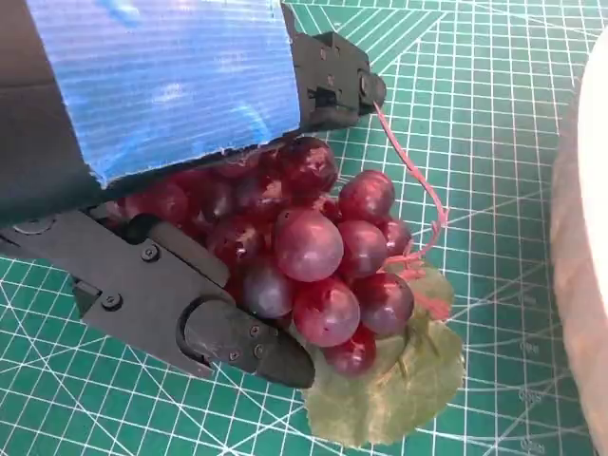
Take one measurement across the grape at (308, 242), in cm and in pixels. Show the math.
Physical span ≈ 2.1 cm
Opposite edges: (308, 208), (308, 281)
Apparent span = 281 - 208 = 73 px
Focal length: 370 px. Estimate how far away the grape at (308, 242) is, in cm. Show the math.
Distance from the camera = focal length · physical span / apparent span = 370 · 2.1 / 73 = 10.6 cm
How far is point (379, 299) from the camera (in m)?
0.115
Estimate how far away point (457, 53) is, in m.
0.210
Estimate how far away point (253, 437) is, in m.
0.125
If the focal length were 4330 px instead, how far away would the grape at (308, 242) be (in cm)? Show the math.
Distance from the camera = focal length · physical span / apparent span = 4330 · 2.1 / 73 = 124.6 cm
